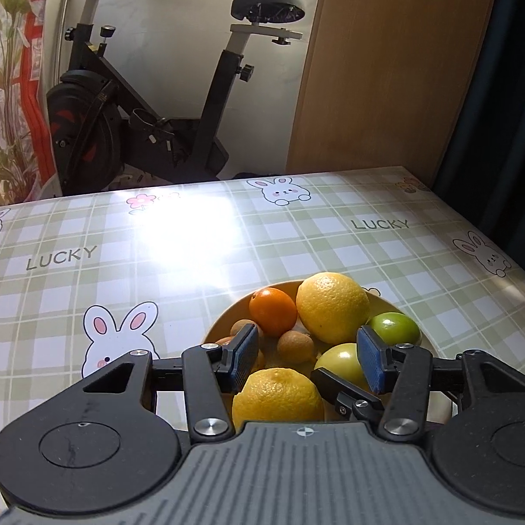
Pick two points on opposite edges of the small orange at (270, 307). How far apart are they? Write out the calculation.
Real span ≈ 4.0 cm
Edge pixels: (256, 291), (290, 329)
Span in pixels = √((290 − 256)² + (329 − 291)²) = 51 px
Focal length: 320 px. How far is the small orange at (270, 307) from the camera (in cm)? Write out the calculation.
Depth = focal length × real span / span in pixels = 320 × 4.0 / 51 = 25.1 cm
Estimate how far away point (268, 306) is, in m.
0.248
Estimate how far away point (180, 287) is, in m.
0.290
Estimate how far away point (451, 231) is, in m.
0.454
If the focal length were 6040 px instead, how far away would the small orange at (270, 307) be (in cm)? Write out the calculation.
Depth = focal length × real span / span in pixels = 6040 × 4.0 / 51 = 473.7 cm
